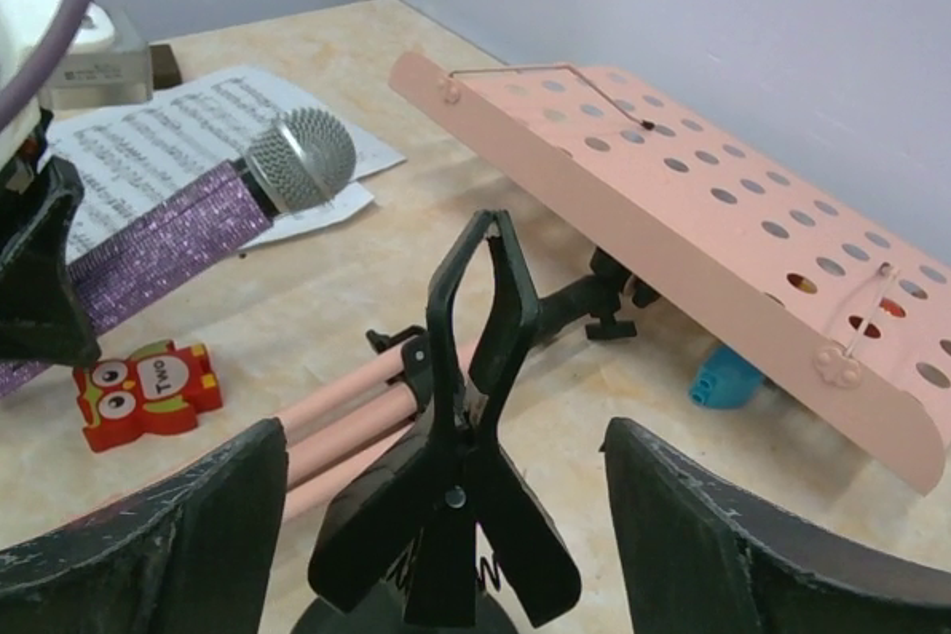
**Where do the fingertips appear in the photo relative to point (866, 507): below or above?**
above

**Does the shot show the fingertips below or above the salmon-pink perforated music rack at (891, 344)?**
below

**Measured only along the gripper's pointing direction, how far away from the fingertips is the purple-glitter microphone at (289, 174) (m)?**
0.202 metres

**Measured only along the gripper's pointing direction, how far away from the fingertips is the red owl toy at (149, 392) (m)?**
0.135 metres

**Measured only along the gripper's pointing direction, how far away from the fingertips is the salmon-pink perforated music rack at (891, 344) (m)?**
0.173 metres

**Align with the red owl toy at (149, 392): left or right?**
left

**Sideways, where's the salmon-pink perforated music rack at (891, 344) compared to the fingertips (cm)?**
25.0 centimetres to the right

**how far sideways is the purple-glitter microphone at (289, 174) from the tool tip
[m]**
0.083 metres to the left

